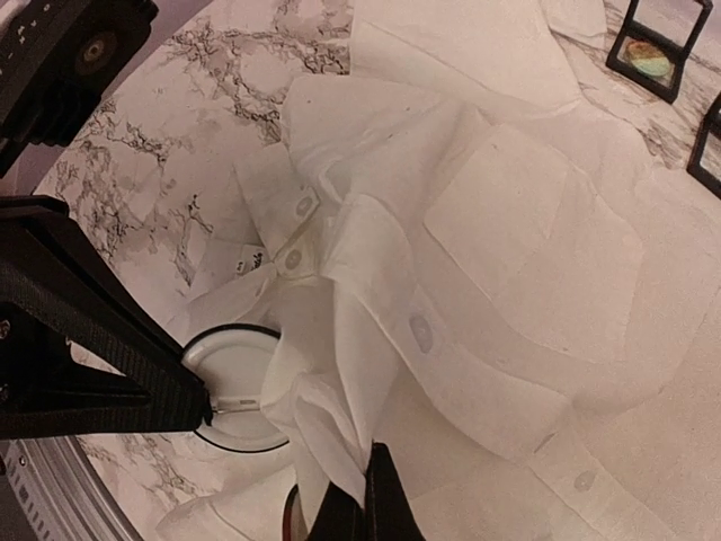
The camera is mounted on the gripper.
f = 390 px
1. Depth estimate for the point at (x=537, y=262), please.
0.218 m from the camera.
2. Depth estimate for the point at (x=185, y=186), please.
0.299 m from the camera.
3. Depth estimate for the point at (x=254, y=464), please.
0.213 m from the camera.
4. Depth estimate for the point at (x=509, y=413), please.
0.192 m from the camera.
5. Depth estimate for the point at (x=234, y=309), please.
0.238 m from the camera.
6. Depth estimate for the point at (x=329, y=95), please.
0.283 m from the camera.
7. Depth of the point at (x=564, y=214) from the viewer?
About 0.224 m.
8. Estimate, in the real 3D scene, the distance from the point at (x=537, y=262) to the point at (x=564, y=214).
~0.040 m
